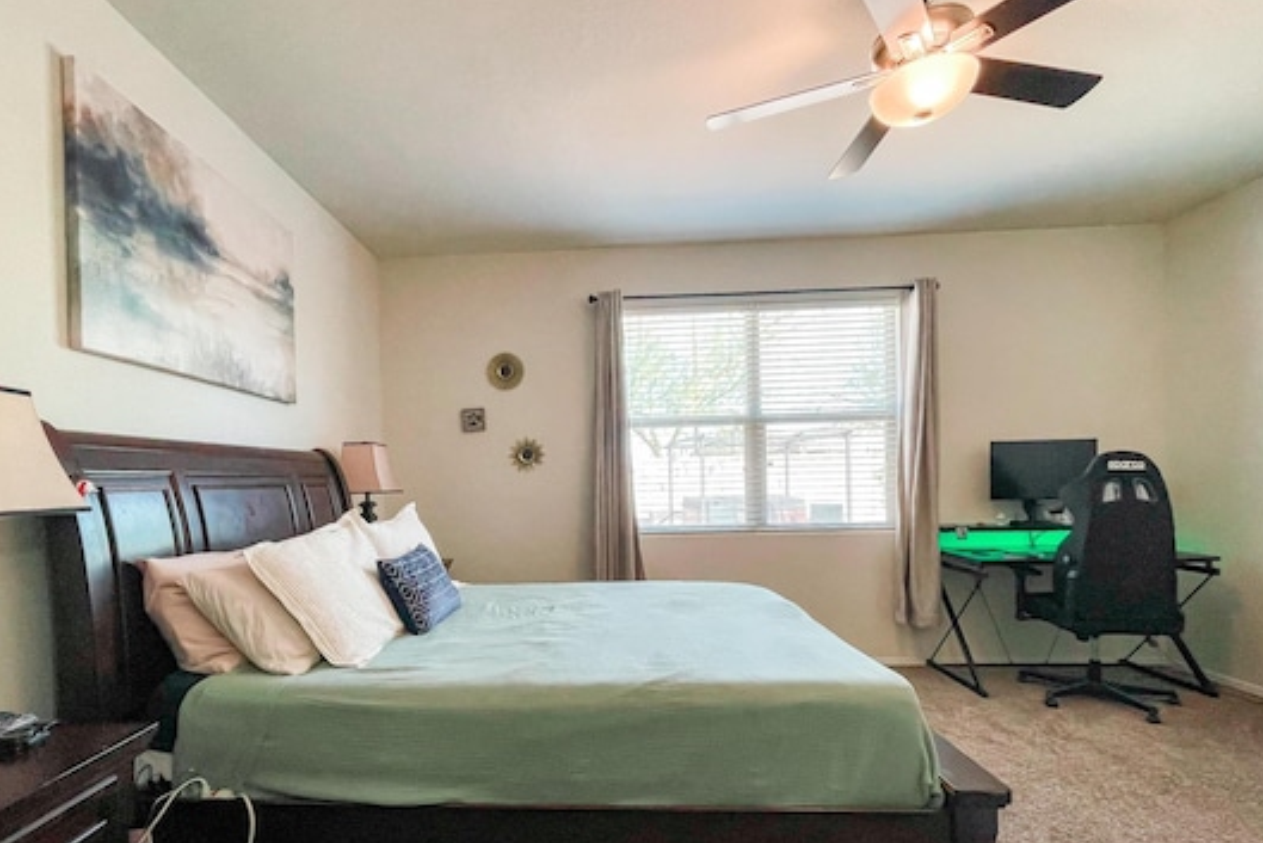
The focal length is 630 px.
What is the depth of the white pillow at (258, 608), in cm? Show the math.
Edge pixels: (207, 568), (296, 675)
Real size ≈ 35.7 cm
Apparent size = √((296 - 207)² + (675 - 568)²) = 139 px
Distance from the camera = focal length × real size / apparent size = 630 × 35.7 / 139 = 161.8 cm
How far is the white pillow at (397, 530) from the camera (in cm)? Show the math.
Edge pixels: (410, 501), (436, 555)
Real size ≈ 22.6 cm
Apparent size = √((436 - 410)² + (555 - 501)²) = 60 px
Distance from the camera = focal length × real size / apparent size = 630 × 22.6 / 60 = 237.3 cm
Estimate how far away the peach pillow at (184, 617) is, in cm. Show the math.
Edge pixels: (192, 553), (192, 673)
Real size ≈ 30.9 cm
Apparent size = 673 - 553 = 120 px
Distance from the camera = focal length × real size / apparent size = 630 × 30.9 / 120 = 162.2 cm
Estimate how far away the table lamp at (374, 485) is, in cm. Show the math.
Edge pixels: (348, 441), (377, 520)
Real size ≈ 41.0 cm
Apparent size = √((377 - 348)² + (520 - 441)²) = 84 px
Distance from the camera = focal length × real size / apparent size = 630 × 41.0 / 84 = 307.5 cm
